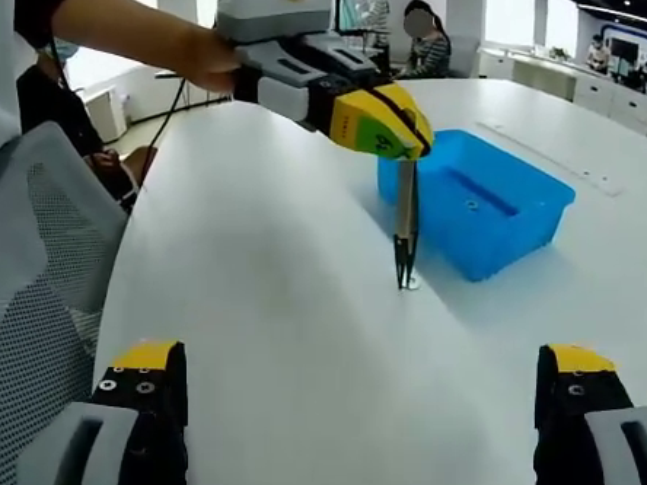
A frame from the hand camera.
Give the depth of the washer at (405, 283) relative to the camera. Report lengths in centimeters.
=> The washer at (405, 283) sits about 20.9 cm away.
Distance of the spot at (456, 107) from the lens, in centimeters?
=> Looks like 57.8 cm.
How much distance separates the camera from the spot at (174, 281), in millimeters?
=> I'd estimate 233 mm.
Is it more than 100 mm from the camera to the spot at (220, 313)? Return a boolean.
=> True
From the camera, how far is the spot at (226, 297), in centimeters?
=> Roughly 21.8 cm.
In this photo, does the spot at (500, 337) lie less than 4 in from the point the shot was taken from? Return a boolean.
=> False
